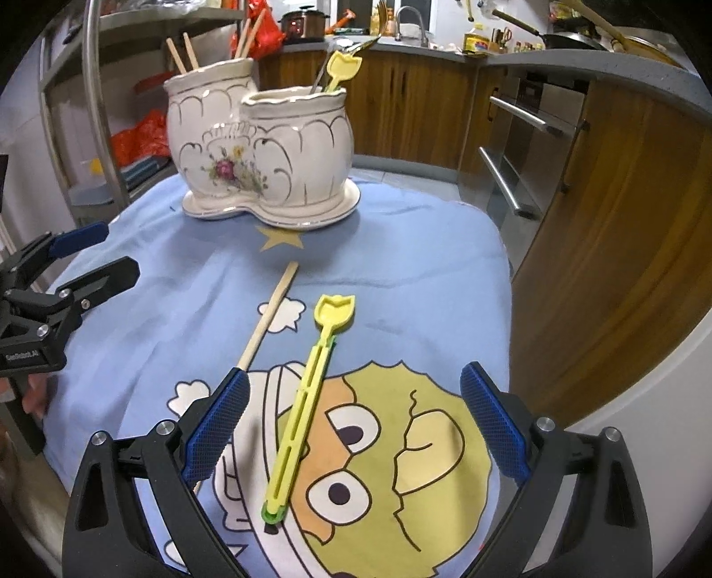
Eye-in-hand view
Next, the distance between the yellow plastic utensil at pixel 307,400 and the single wooden chopstick at pixel 269,318. Measure in cm. Roughly is fine.
6 centimeters.
distance from camera to the yellow plastic utensil at pixel 307,400 in cm? Roughly is fine.
13 centimeters.
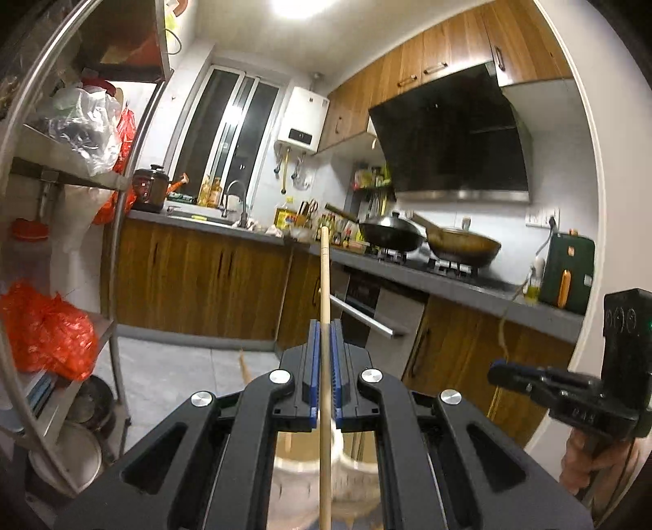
Next, the distance between the wooden chopstick at pixel 325,281 and the white holder at pixel 310,476. Measure in cm. Roughly is fine.
15 centimeters.
distance from camera to the wooden chopstick at pixel 325,281 in cm? Roughly is fine.
15 centimeters.
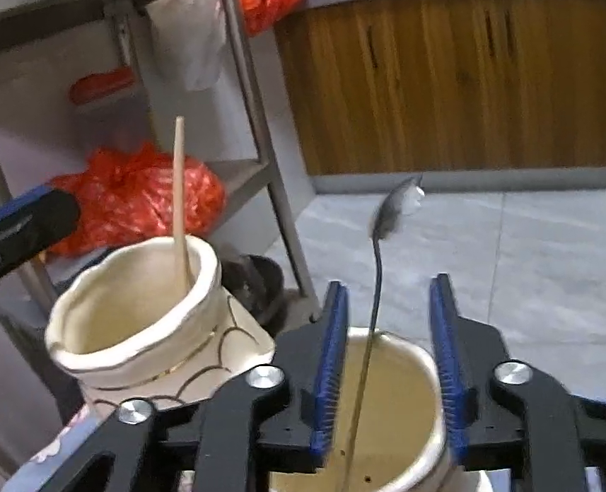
Next, the distance between the stick at pixel 180,200 and the point at 51,158. Measure in cm. Roughly is fine.
79 centimeters.
distance from camera to the steel shelf rack at pixel 248,84 in cm? Roughly is fine.
80 centimeters.
